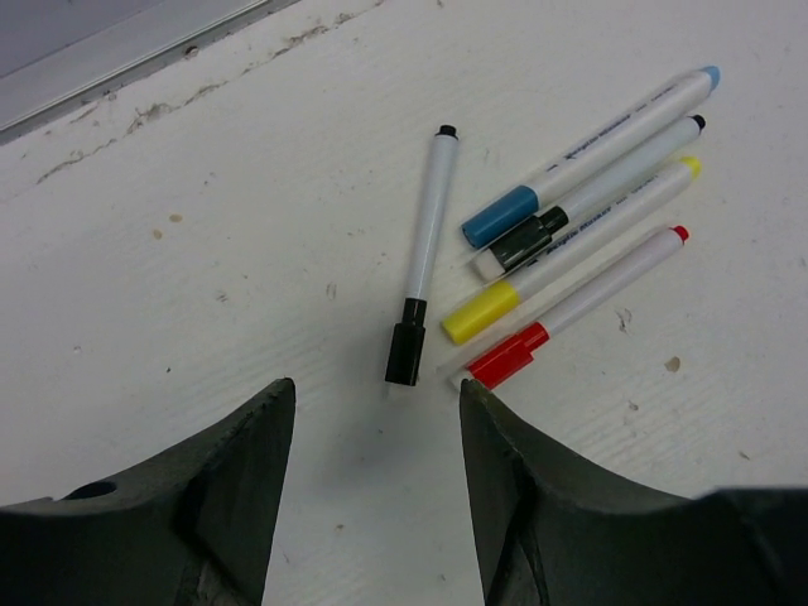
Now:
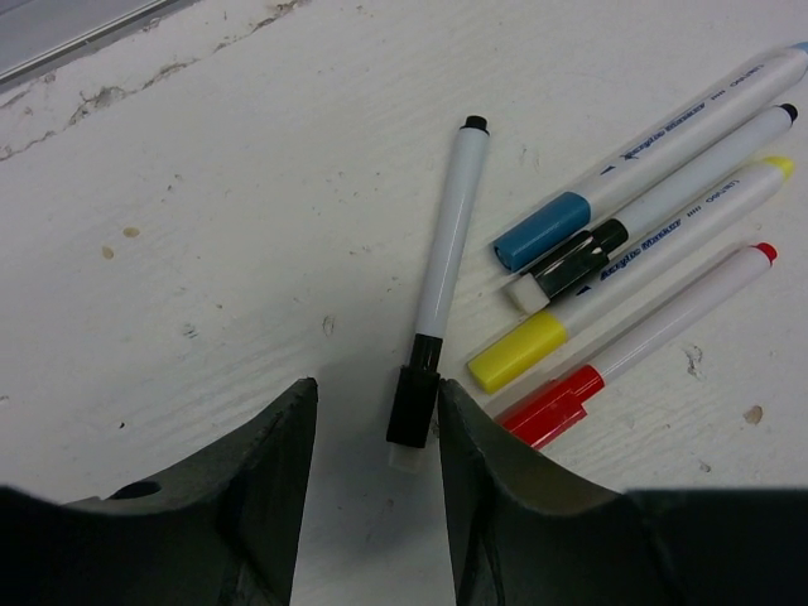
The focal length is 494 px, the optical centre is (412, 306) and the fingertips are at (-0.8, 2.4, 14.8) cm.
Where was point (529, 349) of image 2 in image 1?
[489, 308]
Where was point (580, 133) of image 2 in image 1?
[531, 138]
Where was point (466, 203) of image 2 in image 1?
[441, 196]
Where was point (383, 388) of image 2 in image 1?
[379, 340]
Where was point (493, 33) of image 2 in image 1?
[462, 59]
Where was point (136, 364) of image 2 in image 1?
[180, 322]
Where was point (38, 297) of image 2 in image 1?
[103, 269]
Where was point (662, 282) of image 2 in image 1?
[597, 257]
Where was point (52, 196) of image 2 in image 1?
[114, 189]
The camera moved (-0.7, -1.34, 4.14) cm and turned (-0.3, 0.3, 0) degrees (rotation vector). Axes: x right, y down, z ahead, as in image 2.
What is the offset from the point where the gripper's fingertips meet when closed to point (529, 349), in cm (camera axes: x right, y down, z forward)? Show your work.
In image 1: (489, 308)
Lens distortion: small
Corrected for the turn = (489, 308) rotated by (0.3, -0.3, 0) degrees = (486, 305)
Parallax in y = 305 − 349 = -44 px
Pixels from centre = 305 − 306 = -1 px
Depth = (focal length × move down − pixels from centre × move ahead) / parallax = (494 × (-1.34) − (-1) × 4.14) / (-44) = (-661.96 − (-4.14)) / (-44) = -657.82 / (-44) = 15.0 cm
Right of the camera = (x − centre x) × depth / focal length = (529 − 412) × 15.0 / 494 = 3.6 cm
Down from the camera = (y − centre y) × depth / focal length = (349 − 306) × 15.0 / 494 = 1.3 cm
Offset = (right, down, depth) − fingertips = (3.6, 1.3, 15.0) − (-0.8, 2.4, 14.8) = (4.4, -1.1, 0.2) cm
If I closed now, would that point be between the fingertips? maybe
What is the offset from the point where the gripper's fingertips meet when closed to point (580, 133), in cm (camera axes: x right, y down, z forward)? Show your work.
In image 1: (531, 138)
Lens distortion: small
Corrected for the turn = (531, 138) rotated by (0.3, -0.3, 0) degrees = (528, 135)
Parallax in x = 528 − 580 = -52 px
Pixels from centre = 528 − 412 = 116 px
Depth = (focal length × move right − pixels from centre × move ahead) / parallax = (494 × (-0.7) − 116 × 4.14) / (-52) = (-345.8 − 480.24) / (-52) = -826.04 / (-52) = 15.9 cm
Right of the camera = (x − centre x) × depth / focal length = (580 − 412) × 15.9 / 494 = 5.4 cm
Down from the camera = (y − centre y) × depth / focal length = (133 − 306) × 15.9 / 494 = -5.6 cm
Offset = (right, down, depth) − fingertips = (5.4, -5.6, 15.9) − (-0.8, 2.4, 14.8) = (6.2, -8.0, 1.1) cm
If I closed now, would that point be between the fingertips? no
